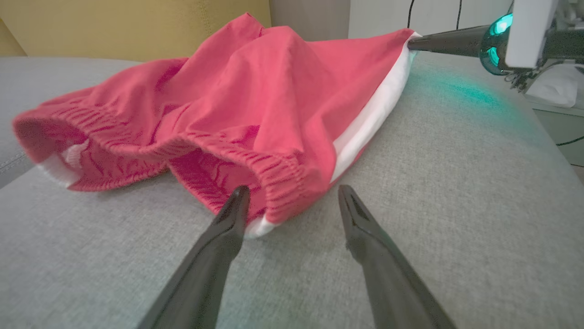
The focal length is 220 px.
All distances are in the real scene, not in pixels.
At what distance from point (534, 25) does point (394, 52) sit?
0.398ft

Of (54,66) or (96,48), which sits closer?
(54,66)

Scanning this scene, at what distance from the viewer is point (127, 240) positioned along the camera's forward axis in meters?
0.118

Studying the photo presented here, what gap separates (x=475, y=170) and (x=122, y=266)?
224 mm

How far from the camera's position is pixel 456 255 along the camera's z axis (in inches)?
4.28

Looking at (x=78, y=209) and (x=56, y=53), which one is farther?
(x=56, y=53)

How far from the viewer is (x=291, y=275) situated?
0.100 meters

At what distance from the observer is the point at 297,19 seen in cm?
68.5

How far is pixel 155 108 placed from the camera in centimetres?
16.0

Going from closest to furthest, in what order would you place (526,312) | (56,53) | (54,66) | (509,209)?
1. (526,312)
2. (509,209)
3. (54,66)
4. (56,53)

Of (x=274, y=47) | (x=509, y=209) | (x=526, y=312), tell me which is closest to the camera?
(x=526, y=312)

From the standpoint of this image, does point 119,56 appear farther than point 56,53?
No

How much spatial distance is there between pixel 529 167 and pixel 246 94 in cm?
21.7

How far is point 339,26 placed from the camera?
28.21 inches

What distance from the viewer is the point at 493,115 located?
20.9cm

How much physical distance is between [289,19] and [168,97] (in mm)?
675

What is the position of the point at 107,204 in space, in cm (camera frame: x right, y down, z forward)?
(-11.8, 1.9, 13.9)

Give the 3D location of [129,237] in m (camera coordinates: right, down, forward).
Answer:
(-0.089, 0.034, 0.119)

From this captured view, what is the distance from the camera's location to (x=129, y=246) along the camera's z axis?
0.115 m

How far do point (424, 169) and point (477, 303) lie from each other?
0.083m

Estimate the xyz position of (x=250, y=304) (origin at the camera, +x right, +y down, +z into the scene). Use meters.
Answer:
(-0.017, 0.054, 0.092)

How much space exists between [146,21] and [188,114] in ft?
1.939

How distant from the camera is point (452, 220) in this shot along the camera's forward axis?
124 millimetres
